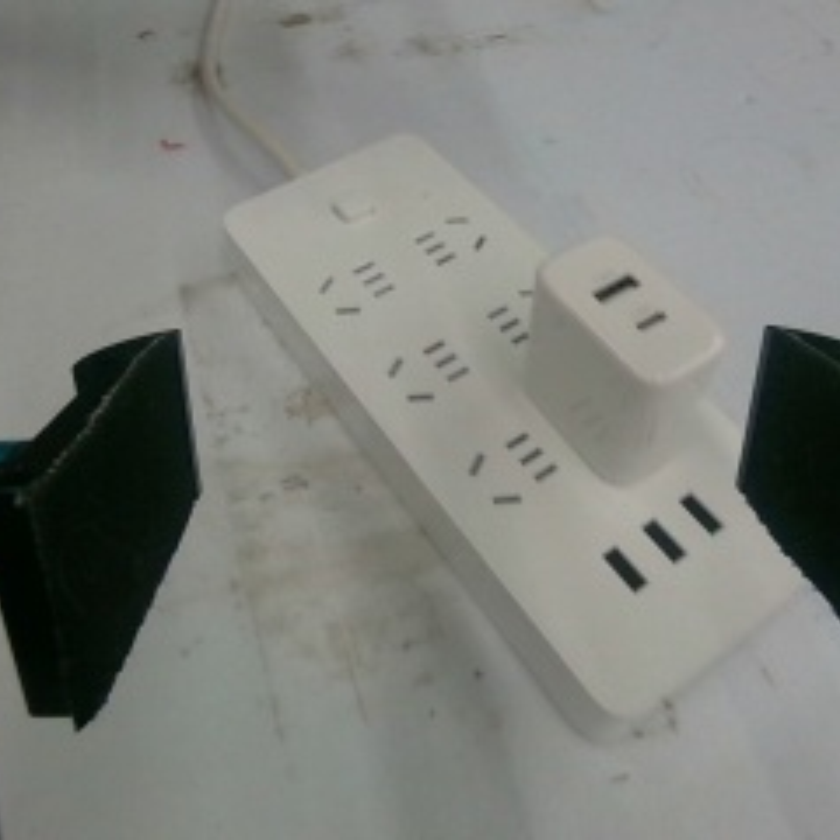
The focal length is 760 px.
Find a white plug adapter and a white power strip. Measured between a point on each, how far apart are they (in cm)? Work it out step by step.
White plug adapter: at (628, 341), depth ≈ 17.9 cm
White power strip: at (624, 575), depth ≈ 19.7 cm
Gap in the image plane ≈ 5.9 cm
Depth gap = 19.7 - 17.9 = 1.8 cm
Distance = sqrt(gap in the image plane^2 + depth gap^2) = sqrt(5.9^2 + 1.8^2) = 6.2 cm
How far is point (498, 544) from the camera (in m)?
0.203
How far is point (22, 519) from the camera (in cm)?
7.0
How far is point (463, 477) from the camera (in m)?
0.214
